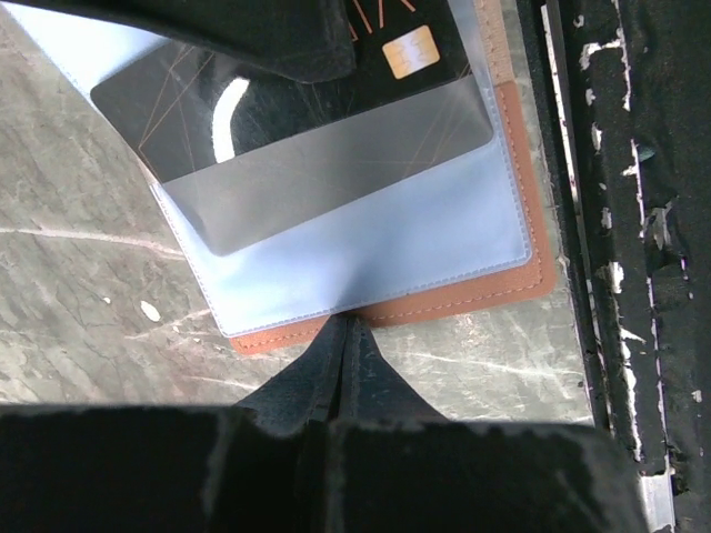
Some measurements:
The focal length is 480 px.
Which is the far one, the card holder located at (522, 282) or the spot at (76, 389)? the spot at (76, 389)
Checking: how far is the dark card located at (267, 116) from my camera right now? 4.9 inches
Distance, the dark card located at (267, 116) to the card holder located at (522, 282)? 3.3 inches
